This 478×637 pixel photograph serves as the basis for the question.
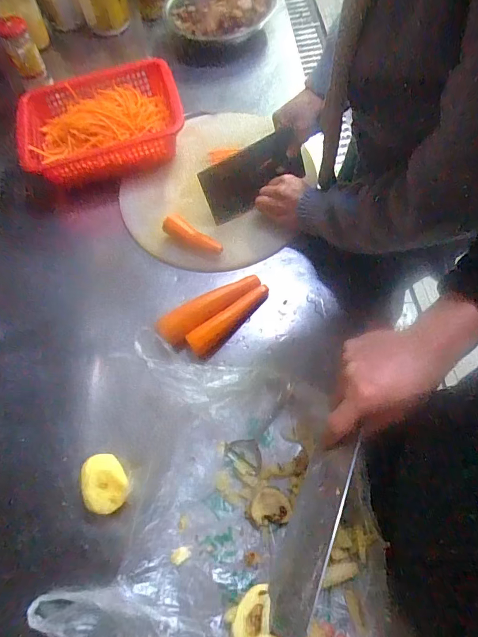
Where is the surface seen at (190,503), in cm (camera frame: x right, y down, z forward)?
(-6.5, 24.5, 53.3)

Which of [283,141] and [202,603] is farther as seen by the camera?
[283,141]

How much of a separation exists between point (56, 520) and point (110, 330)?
27.8 centimetres

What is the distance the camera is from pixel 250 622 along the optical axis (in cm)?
31.6

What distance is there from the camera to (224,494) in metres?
0.538

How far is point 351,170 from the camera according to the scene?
1.861 feet

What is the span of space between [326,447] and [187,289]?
1.226ft

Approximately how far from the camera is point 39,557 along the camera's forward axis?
1.702 ft

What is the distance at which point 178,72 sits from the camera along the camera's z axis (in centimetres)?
80.3

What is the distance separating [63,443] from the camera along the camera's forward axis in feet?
1.884

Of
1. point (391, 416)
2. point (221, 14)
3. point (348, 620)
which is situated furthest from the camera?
point (221, 14)

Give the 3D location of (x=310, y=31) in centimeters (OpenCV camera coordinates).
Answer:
(36.5, -146.3, 204.7)

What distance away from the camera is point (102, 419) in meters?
0.595

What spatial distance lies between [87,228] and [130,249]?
3.28 inches

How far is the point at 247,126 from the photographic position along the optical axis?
79.2 cm

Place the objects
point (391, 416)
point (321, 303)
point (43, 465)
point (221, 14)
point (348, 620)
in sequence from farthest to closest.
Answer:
point (221, 14) > point (321, 303) > point (43, 465) > point (348, 620) > point (391, 416)

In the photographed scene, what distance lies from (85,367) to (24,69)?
0.636 metres

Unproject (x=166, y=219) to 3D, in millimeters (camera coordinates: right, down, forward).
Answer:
(-123, -169, 684)

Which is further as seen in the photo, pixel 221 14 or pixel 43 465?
pixel 221 14

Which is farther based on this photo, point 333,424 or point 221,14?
point 221,14

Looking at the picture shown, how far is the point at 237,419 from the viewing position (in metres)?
0.572

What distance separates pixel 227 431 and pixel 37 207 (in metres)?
0.492

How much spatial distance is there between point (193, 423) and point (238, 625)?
0.274 m
